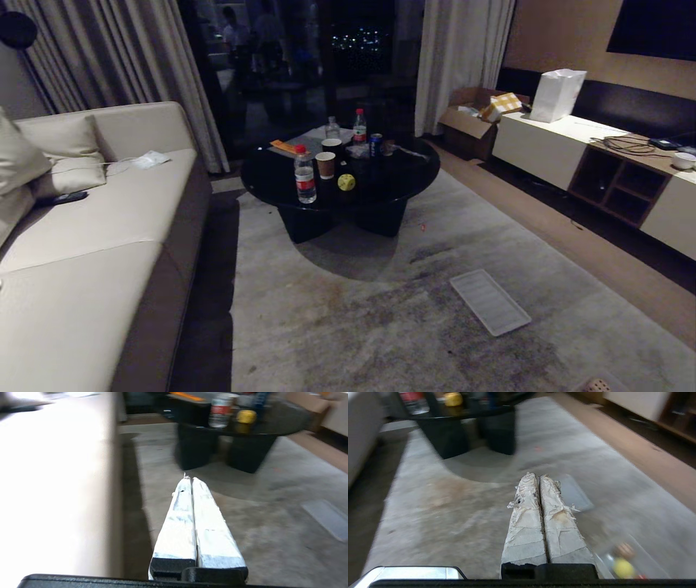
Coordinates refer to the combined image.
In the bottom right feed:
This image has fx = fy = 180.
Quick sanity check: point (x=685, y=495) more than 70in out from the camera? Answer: No
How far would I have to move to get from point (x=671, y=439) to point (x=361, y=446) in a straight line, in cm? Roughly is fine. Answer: 212cm
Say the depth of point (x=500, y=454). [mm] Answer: 1290mm
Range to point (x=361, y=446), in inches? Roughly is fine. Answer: 43in
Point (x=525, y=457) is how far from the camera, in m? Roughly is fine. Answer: 1.23m
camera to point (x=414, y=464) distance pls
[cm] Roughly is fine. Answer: 127cm
